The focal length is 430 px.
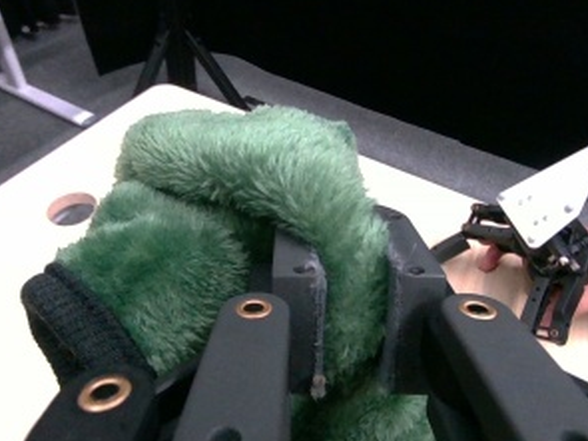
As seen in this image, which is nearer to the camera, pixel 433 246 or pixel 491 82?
pixel 433 246

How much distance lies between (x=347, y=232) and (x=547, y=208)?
288mm

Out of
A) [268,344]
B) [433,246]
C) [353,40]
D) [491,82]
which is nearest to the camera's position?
[268,344]

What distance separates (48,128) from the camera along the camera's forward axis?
1.565 m

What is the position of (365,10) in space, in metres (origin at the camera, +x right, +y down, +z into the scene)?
(0.226, -0.659, 1.344)

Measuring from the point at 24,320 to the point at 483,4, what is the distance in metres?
1.269

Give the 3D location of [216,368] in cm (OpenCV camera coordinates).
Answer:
(-1.0, 2.0, 5.8)

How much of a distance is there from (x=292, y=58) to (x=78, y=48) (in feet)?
3.451

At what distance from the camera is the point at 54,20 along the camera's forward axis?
2.075m

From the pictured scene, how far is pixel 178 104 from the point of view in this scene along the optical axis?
593 millimetres

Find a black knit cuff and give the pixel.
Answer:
(72, 322)

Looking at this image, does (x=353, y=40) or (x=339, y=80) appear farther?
(x=339, y=80)

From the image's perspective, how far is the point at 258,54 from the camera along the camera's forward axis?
67.14 inches

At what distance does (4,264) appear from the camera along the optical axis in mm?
395

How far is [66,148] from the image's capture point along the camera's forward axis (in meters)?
0.510

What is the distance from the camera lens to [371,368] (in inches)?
3.51

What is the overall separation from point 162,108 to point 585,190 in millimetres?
493

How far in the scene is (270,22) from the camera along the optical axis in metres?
1.576
